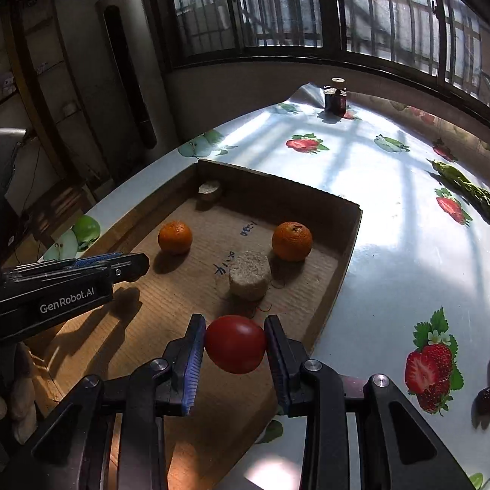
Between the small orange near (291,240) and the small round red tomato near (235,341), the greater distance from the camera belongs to the small orange.
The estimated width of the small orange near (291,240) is 3 centimetres.
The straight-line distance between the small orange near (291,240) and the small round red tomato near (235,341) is 11 centimetres.
